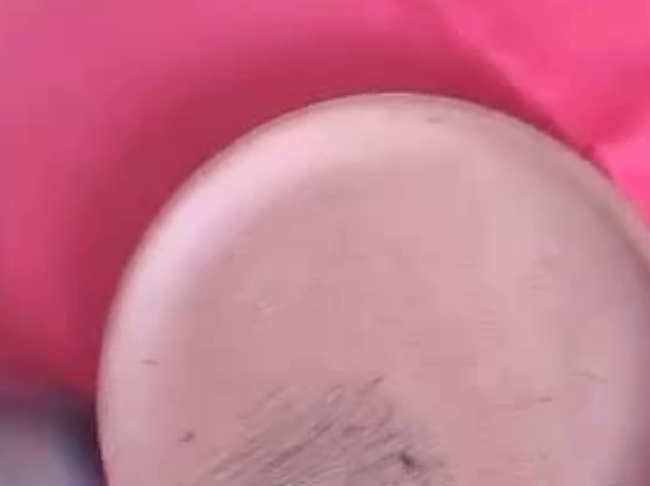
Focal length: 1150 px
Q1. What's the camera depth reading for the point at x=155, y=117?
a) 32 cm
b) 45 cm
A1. a) 32 cm

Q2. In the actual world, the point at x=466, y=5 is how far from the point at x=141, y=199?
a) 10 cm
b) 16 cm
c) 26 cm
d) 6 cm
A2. a) 10 cm

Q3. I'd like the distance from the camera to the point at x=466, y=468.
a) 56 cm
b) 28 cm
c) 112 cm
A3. b) 28 cm

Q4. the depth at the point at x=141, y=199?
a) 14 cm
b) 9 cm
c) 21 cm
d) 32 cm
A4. d) 32 cm

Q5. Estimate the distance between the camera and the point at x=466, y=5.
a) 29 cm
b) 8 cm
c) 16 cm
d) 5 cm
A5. a) 29 cm

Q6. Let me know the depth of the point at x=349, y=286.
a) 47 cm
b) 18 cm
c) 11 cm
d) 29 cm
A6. d) 29 cm

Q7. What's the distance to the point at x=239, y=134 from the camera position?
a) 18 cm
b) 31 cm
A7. b) 31 cm

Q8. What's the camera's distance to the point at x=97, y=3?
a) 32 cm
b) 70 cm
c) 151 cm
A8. a) 32 cm

